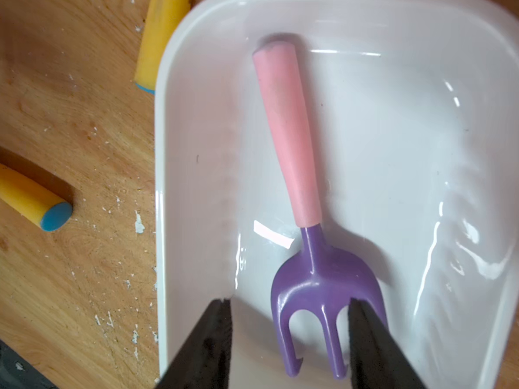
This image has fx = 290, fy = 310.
- Is the robot's tool lined up with the rake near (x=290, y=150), allowing 3 centimeters of error? True or false?
- True.
- how far forward must the claw go to be level with the rake
I need it in cm.
- 8.9 centimeters ahead.
